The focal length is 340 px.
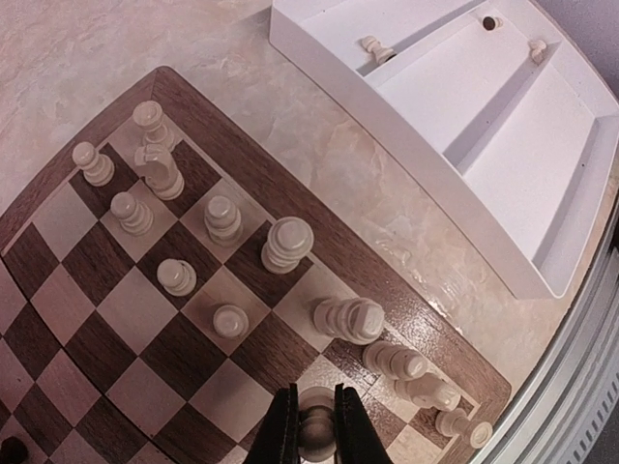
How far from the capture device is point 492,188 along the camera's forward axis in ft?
0.71

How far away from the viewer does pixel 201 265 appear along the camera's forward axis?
15.2cm

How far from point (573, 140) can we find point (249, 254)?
31.4 cm

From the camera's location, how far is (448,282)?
0.20m

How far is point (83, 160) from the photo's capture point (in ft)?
0.42

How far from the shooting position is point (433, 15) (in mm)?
252

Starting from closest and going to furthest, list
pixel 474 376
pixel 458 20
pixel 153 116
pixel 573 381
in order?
1. pixel 153 116
2. pixel 474 376
3. pixel 573 381
4. pixel 458 20

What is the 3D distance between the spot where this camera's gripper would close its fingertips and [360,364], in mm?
66

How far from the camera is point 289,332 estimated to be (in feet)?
0.50

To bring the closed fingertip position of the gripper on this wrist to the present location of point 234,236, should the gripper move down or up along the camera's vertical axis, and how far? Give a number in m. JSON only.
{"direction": "up", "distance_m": 0.049}

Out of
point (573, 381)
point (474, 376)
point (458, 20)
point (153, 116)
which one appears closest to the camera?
point (153, 116)

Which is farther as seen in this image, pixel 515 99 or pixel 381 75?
pixel 515 99

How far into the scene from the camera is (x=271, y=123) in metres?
0.20

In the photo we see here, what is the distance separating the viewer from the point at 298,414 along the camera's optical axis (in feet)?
0.28

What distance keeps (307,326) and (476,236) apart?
123mm

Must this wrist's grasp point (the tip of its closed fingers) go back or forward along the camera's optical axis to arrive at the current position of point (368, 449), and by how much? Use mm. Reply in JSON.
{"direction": "back", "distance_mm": 33}

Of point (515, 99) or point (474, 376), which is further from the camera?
point (515, 99)

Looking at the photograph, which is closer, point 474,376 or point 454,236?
point 474,376

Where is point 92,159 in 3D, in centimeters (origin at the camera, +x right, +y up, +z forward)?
(-9.9, 3.3, 13.1)

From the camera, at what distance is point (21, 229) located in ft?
0.45

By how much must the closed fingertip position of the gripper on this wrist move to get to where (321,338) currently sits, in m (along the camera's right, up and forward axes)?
(0.004, 0.001, 0.060)

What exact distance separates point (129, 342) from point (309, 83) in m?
0.19

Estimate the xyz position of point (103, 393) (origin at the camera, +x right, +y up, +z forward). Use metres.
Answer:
(-0.098, -0.077, 0.129)

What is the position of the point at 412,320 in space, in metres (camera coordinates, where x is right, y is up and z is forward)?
(0.052, -0.045, 0.164)

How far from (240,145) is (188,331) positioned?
94 mm

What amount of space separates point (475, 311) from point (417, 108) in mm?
143

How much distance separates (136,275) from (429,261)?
16.4 centimetres
